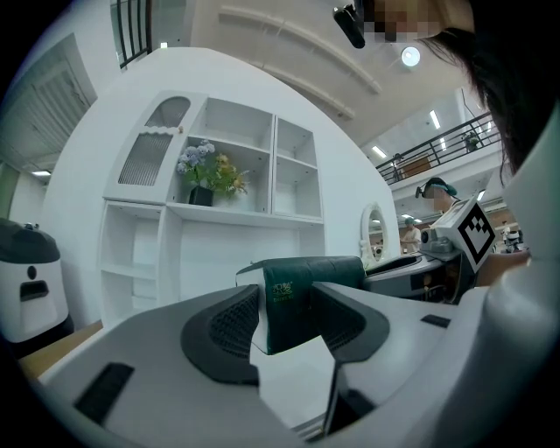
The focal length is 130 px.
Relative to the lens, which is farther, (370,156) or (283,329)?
(370,156)

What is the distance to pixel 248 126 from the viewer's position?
74.9cm

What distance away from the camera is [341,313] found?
62 mm

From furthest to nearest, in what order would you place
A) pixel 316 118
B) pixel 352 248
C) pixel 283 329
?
pixel 316 118
pixel 352 248
pixel 283 329

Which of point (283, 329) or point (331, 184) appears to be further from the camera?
point (331, 184)

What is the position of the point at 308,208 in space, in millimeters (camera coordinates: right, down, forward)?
(161, -79, 781)

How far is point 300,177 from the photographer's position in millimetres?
819

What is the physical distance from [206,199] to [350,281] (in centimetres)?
63.2

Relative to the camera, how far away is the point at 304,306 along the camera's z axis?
0.316 ft

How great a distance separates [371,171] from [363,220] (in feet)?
3.152

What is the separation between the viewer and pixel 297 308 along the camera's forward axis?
0.095 metres

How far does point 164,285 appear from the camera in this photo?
1.219ft

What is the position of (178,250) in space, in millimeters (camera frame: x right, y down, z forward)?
(-501, 142, 544)

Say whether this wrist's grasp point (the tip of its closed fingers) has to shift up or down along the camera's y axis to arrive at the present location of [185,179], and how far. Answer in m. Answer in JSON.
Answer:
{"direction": "up", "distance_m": 0.237}

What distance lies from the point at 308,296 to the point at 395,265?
0.176 m

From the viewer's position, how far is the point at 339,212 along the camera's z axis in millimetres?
1094

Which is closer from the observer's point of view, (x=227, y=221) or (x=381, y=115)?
(x=227, y=221)

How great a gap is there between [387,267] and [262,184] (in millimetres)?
636

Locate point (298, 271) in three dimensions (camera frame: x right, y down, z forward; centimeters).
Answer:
(1.3, 3.9, 9.9)

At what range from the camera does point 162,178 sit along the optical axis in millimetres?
378

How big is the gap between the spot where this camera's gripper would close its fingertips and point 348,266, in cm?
6.4

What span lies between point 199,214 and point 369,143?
6.025 meters

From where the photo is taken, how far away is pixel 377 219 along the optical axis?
1.362m

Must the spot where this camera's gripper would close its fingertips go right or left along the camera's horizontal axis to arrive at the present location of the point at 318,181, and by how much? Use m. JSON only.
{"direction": "right", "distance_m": 0.199}

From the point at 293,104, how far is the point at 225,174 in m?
1.306

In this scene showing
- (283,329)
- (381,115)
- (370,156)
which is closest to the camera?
(283,329)

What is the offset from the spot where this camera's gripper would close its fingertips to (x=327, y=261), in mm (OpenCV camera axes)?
(34, -17, 5)
